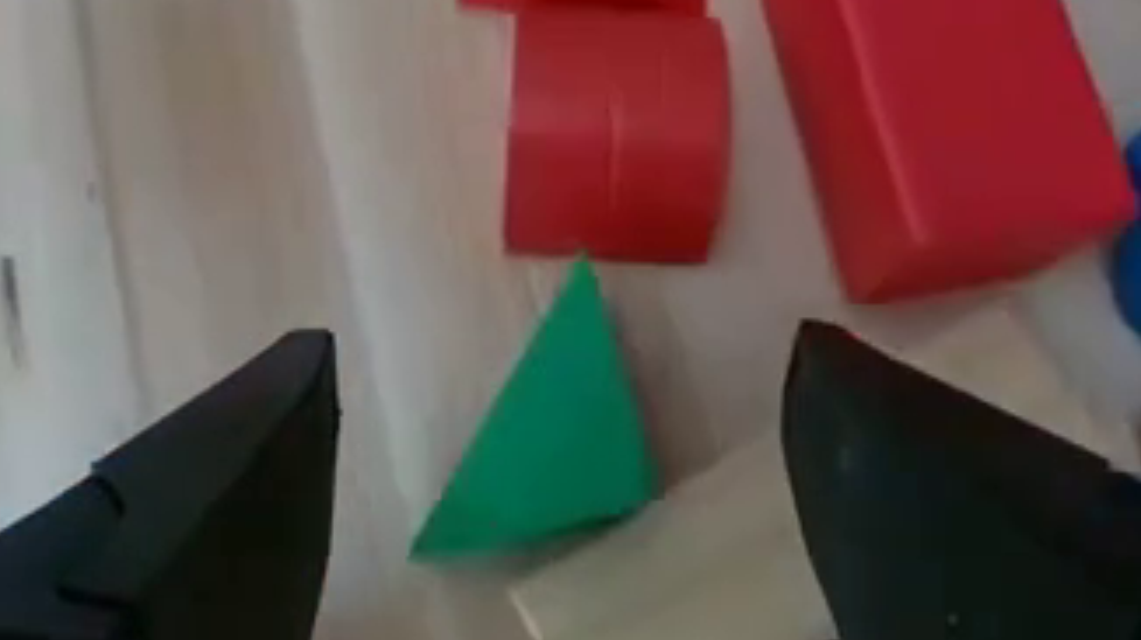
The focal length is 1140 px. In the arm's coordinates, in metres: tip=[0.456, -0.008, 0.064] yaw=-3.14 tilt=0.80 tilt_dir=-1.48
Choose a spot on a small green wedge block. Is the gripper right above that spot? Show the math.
Small green wedge block: pixel (544, 421)
Spot straight below the gripper: (557, 437)
Gap right in the picture ≈ -0.002 m
Gap up in the picture ≈ 0.002 m
Picture right, in the arm's axes = (cos(yaw), sin(yaw)) = (cos(-3.14), sin(-3.14)) = (-1.000, -0.002)
Picture up, in the arm's axes = (-sin(yaw), cos(yaw)) = (0.002, -1.000)
Move = gap right × picture right + gap up × picture up = -0.002 × (-1.000, -0.002) + 0.002 × (0.002, -1.000) = (0.002, -0.002) m
Target = tip + move = (0.456, -0.008) + (0.002, -0.002) = (0.458, -0.010) m
Length of the move = √(0.002² + (-0.002)²) = 0.003 m
Lined up (within 0.02 m)? 0.003 < 0.02, so yes
